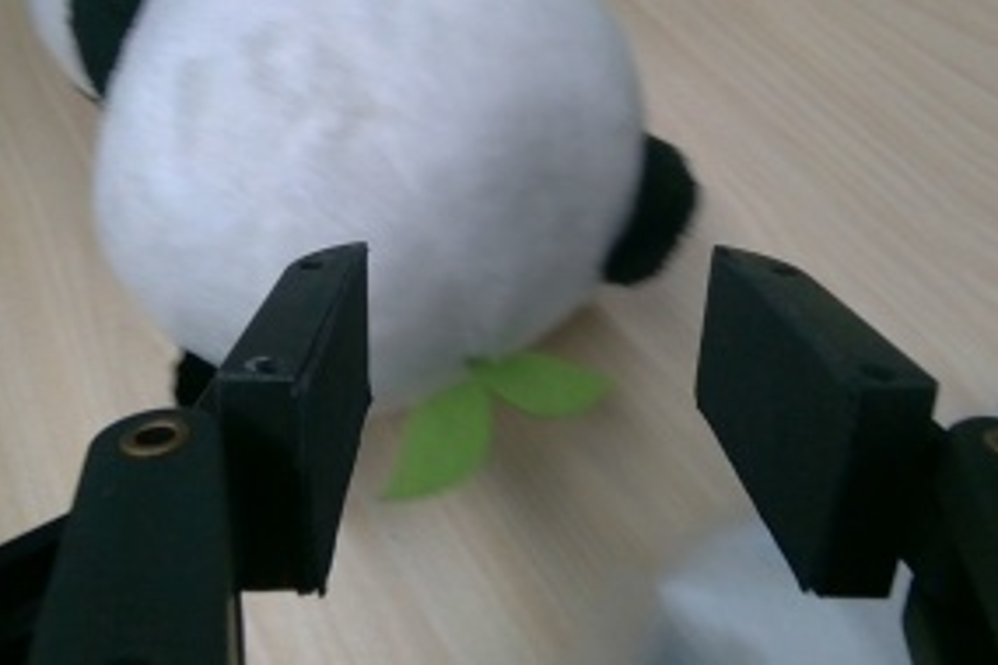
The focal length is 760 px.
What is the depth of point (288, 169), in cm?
14.1
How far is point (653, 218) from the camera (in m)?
0.177
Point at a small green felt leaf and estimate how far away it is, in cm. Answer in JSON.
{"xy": [449, 425], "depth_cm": 16.3}
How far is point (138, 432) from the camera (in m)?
0.067
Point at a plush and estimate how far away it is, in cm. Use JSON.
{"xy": [344, 50], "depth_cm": 14.4}
